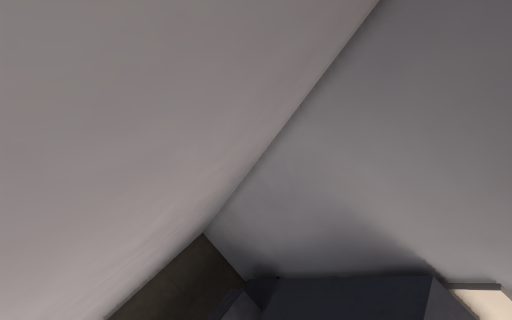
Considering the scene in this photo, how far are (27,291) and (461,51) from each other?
69.6cm

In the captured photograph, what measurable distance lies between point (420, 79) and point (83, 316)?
112.7cm

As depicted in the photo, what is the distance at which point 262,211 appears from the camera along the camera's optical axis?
1133 mm

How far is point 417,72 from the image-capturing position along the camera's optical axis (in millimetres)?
412

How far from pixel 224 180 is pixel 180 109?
1.643 feet

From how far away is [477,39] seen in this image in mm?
341

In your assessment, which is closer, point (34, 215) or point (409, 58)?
point (34, 215)

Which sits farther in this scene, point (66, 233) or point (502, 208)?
point (502, 208)

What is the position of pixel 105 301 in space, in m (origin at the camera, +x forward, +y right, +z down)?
(0.809, -0.564, 0.530)

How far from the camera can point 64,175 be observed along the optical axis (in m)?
0.148

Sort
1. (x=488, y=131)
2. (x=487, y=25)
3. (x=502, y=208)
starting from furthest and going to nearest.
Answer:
(x=502, y=208) → (x=488, y=131) → (x=487, y=25)

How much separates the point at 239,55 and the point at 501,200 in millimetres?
587

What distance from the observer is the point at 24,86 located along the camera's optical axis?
9.1 cm

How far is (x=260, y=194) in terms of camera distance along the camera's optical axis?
1051 mm

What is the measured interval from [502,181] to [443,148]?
112 mm

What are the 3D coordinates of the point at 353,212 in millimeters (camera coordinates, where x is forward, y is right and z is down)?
(713, 322, 173)

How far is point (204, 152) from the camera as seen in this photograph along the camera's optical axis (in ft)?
1.073

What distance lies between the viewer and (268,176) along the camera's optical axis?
3.031 ft

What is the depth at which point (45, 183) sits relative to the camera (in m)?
0.140

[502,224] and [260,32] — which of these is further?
[502,224]

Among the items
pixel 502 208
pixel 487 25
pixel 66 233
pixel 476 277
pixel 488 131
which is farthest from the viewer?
pixel 476 277

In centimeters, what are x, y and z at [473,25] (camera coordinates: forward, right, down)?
(33.6, 33.9, -21.0)

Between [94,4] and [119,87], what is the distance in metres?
0.046
